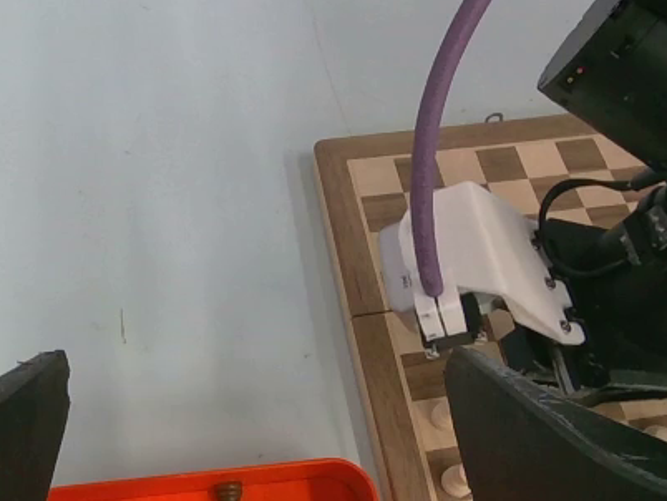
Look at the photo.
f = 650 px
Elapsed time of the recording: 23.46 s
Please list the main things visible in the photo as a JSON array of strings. ["checkered wooden board", "pale game pieces", "dark wooden game piece", "orange tray", "purple tube", "black and white robotic equipment", "pale tabletop"]
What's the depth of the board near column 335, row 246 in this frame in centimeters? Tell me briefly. About 43.5 cm from the camera.
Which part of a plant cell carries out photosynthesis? The chloroplast
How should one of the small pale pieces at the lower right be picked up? Gently, without knocking its neighbours
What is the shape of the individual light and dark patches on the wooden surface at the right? Square
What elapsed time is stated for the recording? The stated elapsed time of the recording is 23.46 s.
